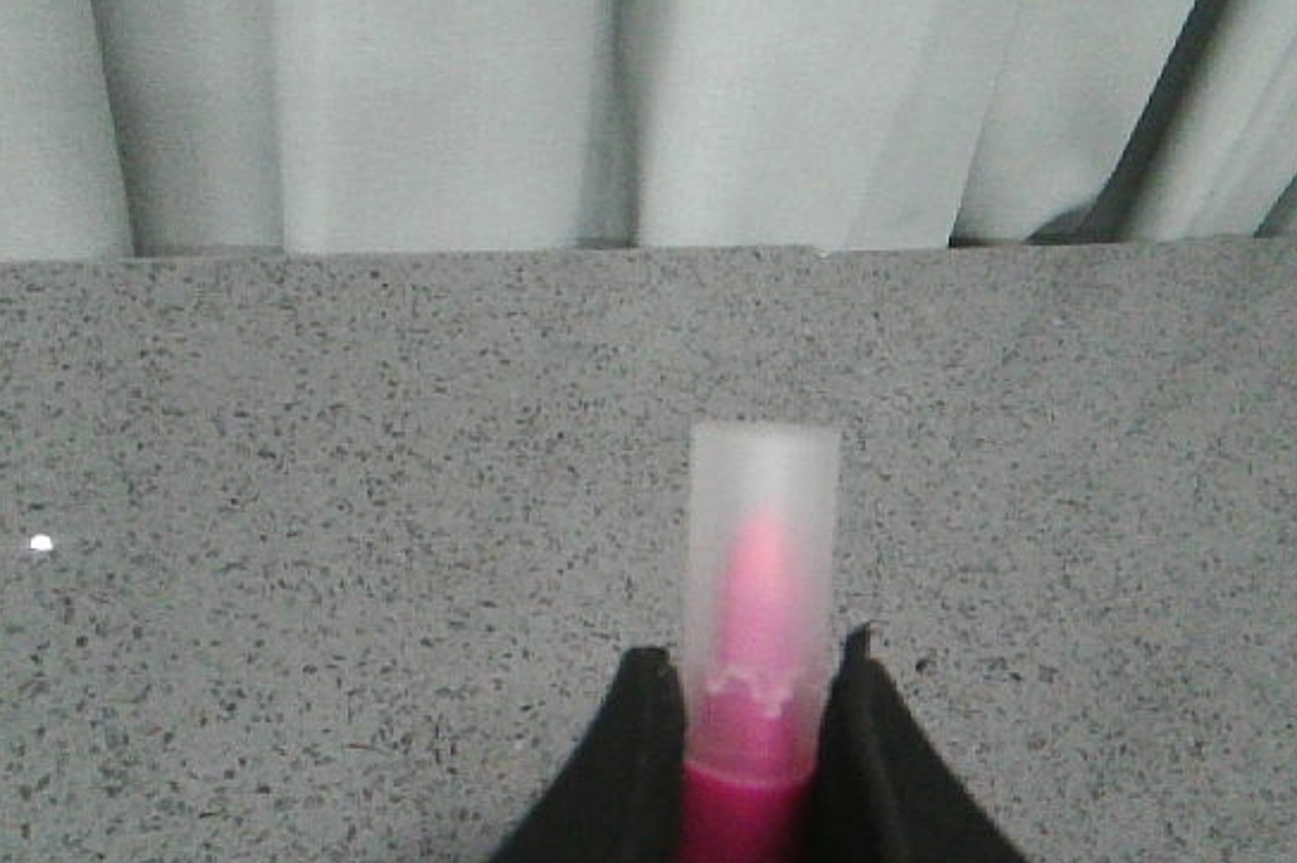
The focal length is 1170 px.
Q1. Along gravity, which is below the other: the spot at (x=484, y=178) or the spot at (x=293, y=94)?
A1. It's the spot at (x=484, y=178).

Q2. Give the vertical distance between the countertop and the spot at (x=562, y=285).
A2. Its height is 0 centimetres.

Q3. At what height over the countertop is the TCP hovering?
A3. The drop is 14 centimetres.

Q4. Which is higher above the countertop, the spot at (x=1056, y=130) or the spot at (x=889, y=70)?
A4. It's the spot at (x=889, y=70).

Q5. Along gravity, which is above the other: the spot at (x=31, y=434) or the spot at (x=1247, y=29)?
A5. It's the spot at (x=1247, y=29).

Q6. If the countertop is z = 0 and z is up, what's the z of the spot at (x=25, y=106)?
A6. Its height is 5 centimetres.

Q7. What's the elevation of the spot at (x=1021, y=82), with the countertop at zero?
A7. Its height is 5 centimetres.

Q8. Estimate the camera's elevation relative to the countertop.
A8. It's 24 centimetres up.

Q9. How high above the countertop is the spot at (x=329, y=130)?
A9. Its height is 4 centimetres.

